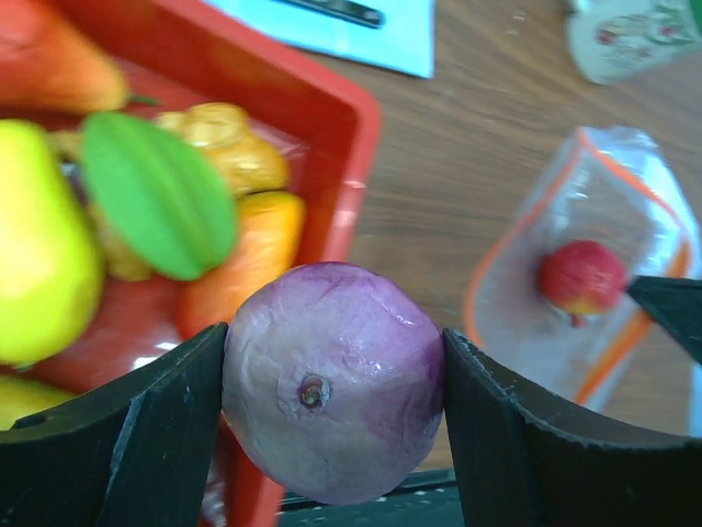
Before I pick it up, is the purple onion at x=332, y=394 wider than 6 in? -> No
